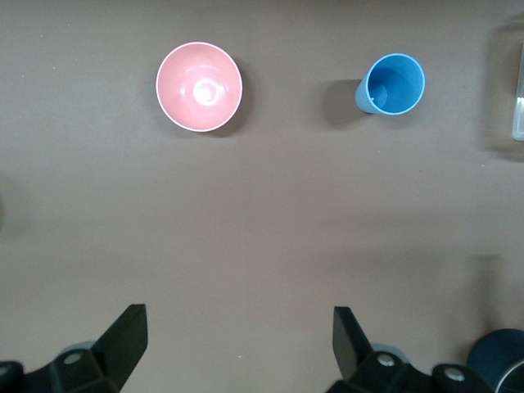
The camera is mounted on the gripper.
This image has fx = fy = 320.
To fit around the bowl, the fingers should spread 0.135 m.
Relative to the camera, the bowl sits at a depth of 0.533 m.
